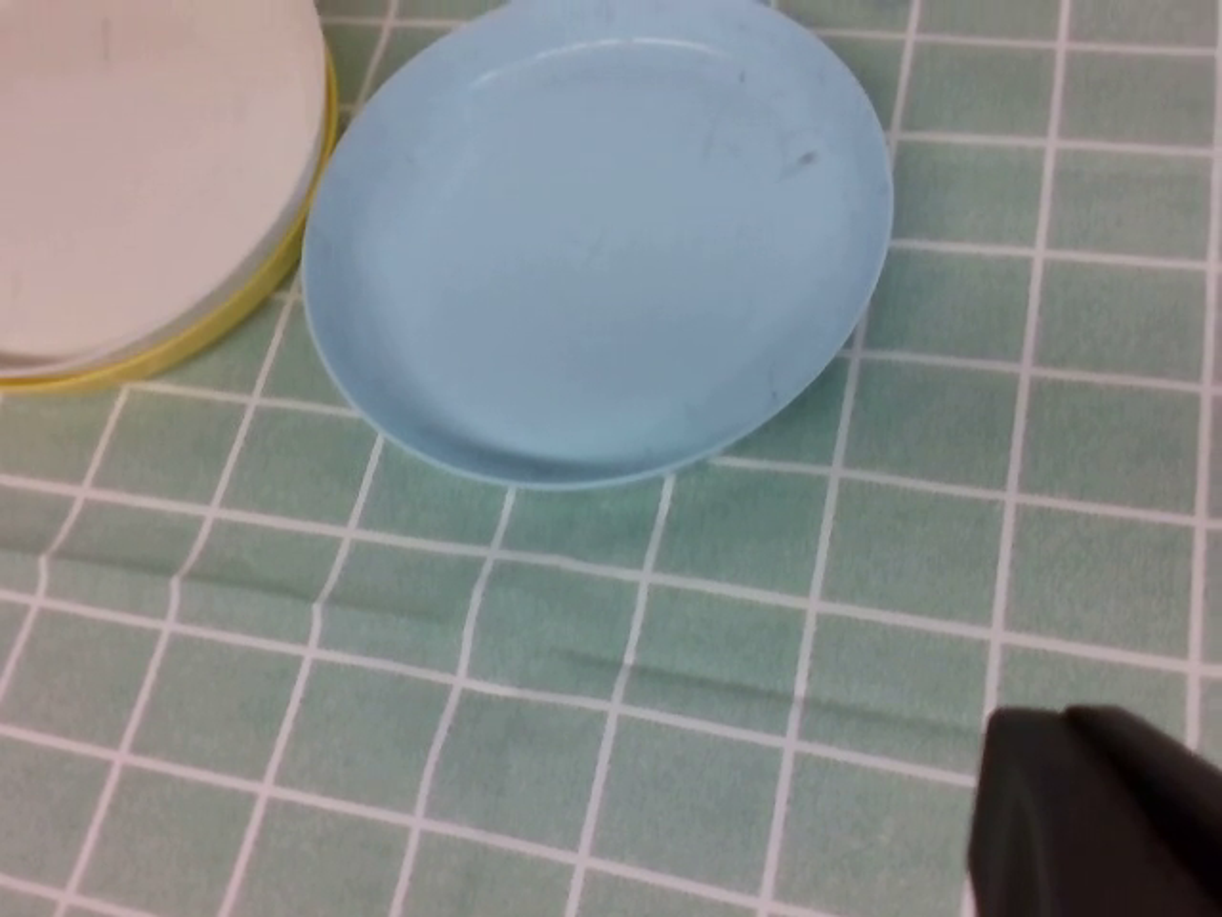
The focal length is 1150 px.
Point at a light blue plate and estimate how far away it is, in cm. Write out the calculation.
Position in the image: (600, 228)
Opposite edges: (306, 244), (886, 244)
Apparent span = 886 - 306 = 580 px
Real span ~ 19.3 cm
Depth = focal length * real span / apparent span = 1150 * 19.3 / 580 = 38.3 cm
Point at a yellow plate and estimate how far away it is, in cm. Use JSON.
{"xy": [188, 342], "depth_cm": 40.1}
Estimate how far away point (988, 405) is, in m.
0.343
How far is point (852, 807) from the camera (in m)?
0.307
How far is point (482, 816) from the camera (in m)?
0.326
